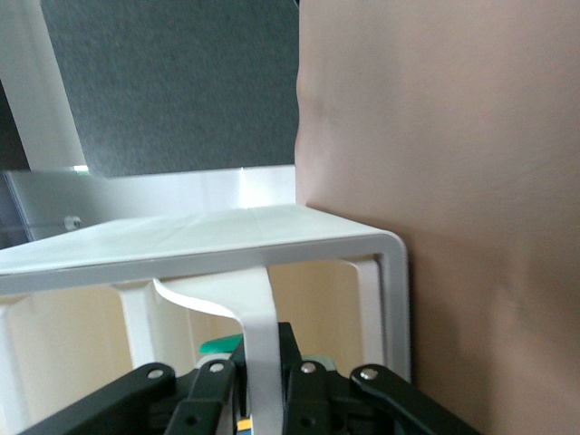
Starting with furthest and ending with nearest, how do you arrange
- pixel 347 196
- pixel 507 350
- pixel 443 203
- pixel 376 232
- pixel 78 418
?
1. pixel 347 196
2. pixel 376 232
3. pixel 443 203
4. pixel 507 350
5. pixel 78 418

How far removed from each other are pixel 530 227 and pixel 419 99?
0.095 meters

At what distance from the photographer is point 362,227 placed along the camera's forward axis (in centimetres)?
22.4

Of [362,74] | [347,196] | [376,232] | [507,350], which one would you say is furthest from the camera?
[347,196]

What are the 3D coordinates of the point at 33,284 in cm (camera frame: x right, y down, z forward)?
(-12.6, 3.0, 16.9)

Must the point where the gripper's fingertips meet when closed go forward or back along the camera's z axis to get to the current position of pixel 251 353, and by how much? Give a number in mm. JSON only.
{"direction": "back", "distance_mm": 32}

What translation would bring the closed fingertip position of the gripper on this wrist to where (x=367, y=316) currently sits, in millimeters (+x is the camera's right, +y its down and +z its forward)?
(55, -5, 48)

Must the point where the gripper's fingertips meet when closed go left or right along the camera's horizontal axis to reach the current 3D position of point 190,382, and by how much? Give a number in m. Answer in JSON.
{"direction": "left", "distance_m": 0.024}

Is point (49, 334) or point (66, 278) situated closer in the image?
point (66, 278)

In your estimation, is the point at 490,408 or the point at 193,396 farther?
the point at 490,408

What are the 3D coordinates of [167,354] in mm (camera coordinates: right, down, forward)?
(-73, 78, 204)

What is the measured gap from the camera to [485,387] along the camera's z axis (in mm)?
148

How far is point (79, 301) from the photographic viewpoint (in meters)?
0.248

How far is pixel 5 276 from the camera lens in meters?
0.167

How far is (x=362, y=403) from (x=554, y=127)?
0.102 meters

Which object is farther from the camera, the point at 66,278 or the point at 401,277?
the point at 401,277

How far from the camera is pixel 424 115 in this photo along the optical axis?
18.0 centimetres

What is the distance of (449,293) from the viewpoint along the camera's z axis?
0.171 meters

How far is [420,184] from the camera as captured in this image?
19.1 cm

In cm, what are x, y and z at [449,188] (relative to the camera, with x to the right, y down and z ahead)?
(7.3, -1.5, 16.3)

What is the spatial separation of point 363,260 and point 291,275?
65mm

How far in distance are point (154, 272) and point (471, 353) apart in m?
0.155

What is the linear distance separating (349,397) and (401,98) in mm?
165

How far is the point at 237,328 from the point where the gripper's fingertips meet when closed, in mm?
24

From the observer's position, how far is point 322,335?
0.847 feet

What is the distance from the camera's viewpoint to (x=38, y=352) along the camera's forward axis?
198mm

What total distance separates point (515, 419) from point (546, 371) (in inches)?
1.18
